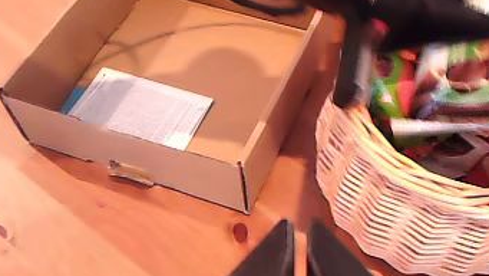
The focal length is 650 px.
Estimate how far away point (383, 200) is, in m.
0.38
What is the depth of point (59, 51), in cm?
53.2
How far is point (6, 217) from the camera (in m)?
0.49
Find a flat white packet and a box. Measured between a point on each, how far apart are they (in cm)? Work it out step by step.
Flat white packet: pixel (138, 108), depth ≈ 54.7 cm
Box: pixel (65, 43), depth ≈ 53.6 cm
Gap in the image plane ≈ 7.8 cm
Depth gap = 54.7 - 53.6 = 1.1 cm
Total distance = √(gap in the image plane² + depth gap²) = √(7.8² + 1.1²) = 7.9 cm
